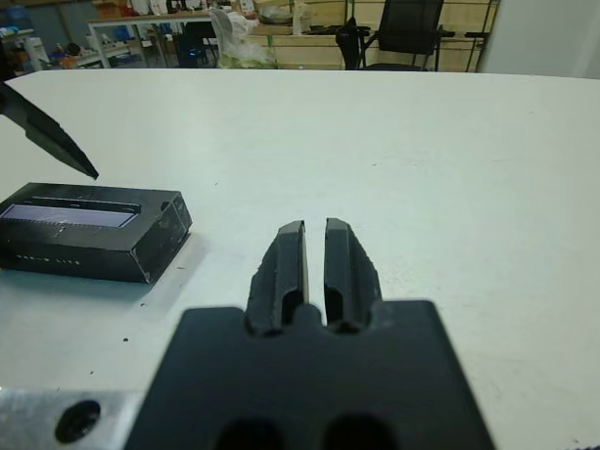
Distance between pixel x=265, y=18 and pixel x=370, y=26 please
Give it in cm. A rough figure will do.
approx 98 centimetres

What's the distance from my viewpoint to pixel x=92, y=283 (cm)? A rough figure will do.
17 centimetres, roughly.

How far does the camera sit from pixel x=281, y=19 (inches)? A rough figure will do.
It's about 105 inches away.

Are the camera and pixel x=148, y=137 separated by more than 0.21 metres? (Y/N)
Y

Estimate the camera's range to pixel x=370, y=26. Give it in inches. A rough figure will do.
About 91 inches from the camera.

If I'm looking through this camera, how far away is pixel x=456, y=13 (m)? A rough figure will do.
Somewhere near 2.13 metres.

